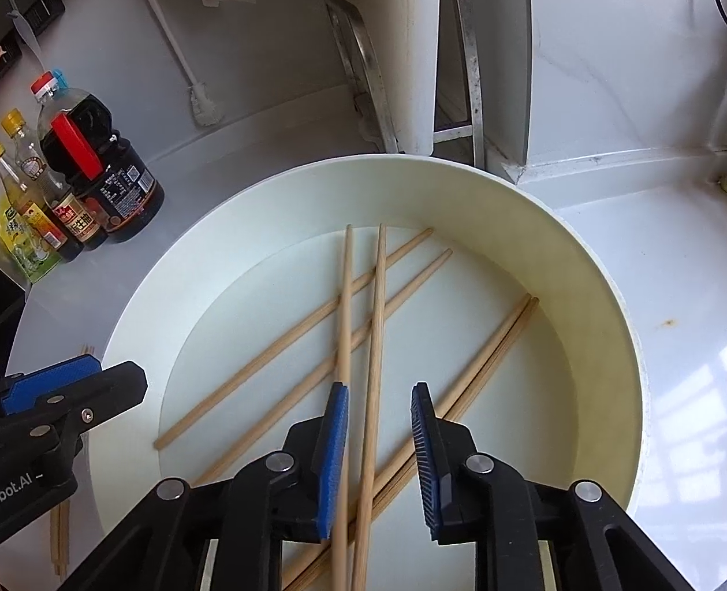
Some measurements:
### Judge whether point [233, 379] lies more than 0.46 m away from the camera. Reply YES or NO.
NO

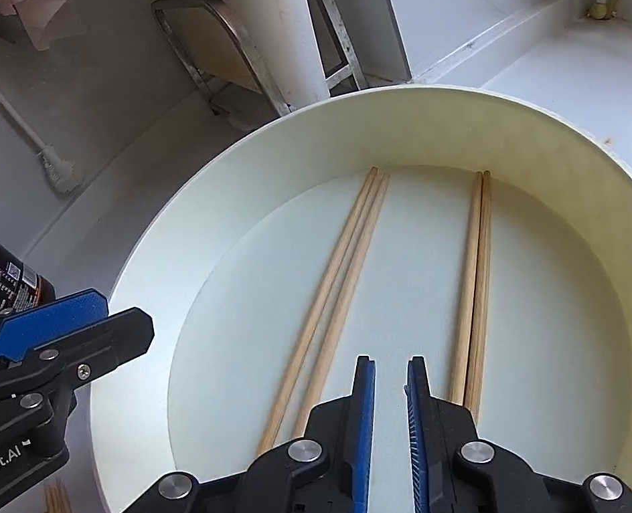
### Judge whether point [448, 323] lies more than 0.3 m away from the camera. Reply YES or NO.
NO

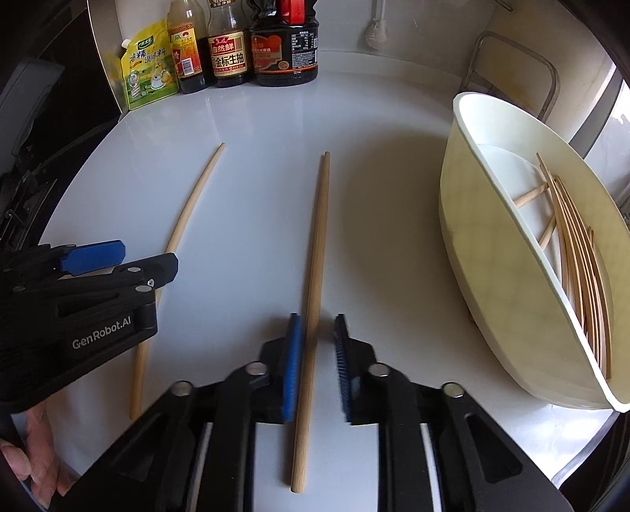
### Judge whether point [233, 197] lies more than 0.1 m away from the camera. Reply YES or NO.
YES

